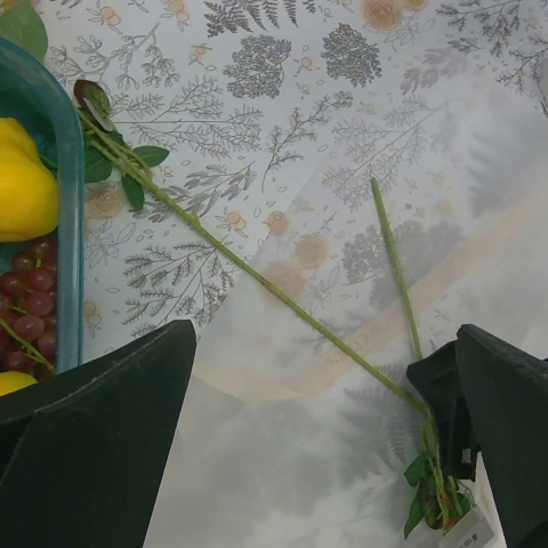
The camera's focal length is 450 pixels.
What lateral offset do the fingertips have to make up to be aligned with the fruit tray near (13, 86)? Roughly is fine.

21 centimetres to the left

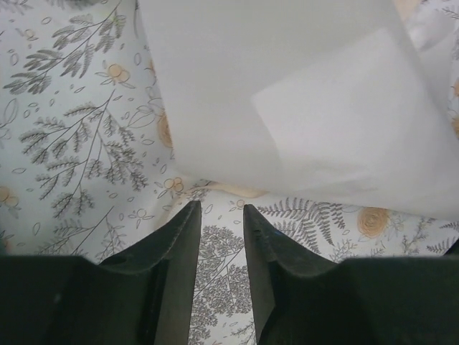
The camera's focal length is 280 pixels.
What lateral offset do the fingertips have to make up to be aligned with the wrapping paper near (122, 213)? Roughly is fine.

9 centimetres to the left

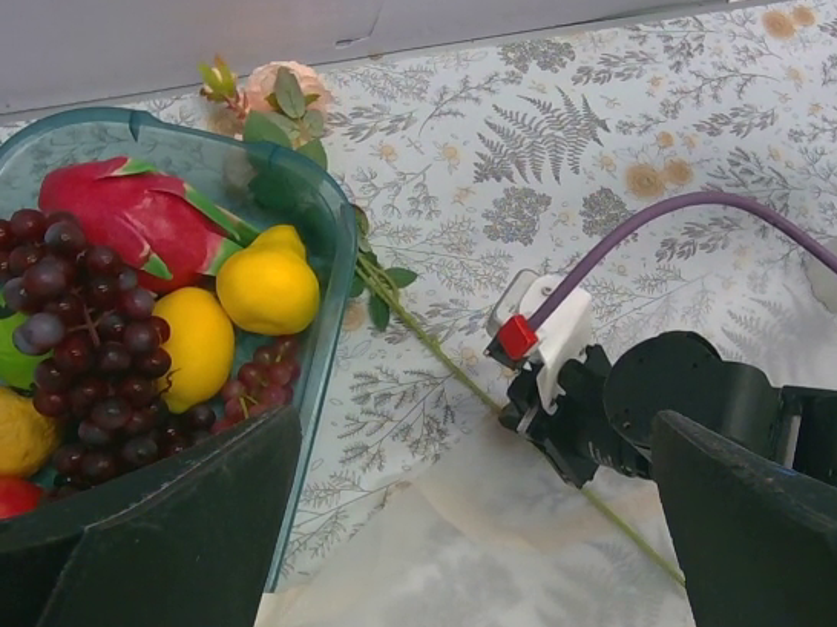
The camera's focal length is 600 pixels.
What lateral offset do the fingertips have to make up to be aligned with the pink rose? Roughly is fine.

18 centimetres to the left

